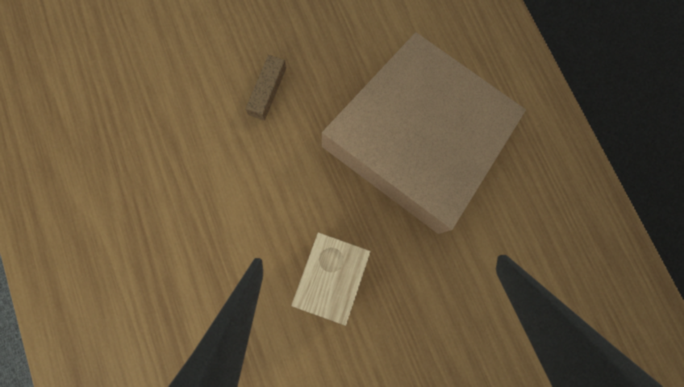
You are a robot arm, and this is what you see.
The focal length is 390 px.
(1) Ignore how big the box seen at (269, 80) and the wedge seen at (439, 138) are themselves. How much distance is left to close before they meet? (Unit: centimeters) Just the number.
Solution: 6.8
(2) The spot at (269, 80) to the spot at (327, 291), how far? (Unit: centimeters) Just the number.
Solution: 22.6
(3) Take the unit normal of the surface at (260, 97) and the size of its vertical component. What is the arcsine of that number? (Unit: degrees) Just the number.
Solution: 90
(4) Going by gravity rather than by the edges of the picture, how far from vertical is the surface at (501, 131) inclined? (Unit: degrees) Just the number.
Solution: 75
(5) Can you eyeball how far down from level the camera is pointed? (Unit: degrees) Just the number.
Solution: 79
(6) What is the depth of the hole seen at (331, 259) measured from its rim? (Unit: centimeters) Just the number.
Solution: 0.3
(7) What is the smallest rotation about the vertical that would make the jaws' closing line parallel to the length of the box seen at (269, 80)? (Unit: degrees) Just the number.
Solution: 70
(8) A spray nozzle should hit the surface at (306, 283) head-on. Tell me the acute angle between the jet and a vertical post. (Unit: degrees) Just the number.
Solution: 0
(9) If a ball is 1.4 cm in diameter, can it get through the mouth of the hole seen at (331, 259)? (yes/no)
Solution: yes
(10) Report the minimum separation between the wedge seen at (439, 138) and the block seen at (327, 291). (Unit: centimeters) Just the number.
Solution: 6.4
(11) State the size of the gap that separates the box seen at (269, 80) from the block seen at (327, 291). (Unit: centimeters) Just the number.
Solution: 13.8
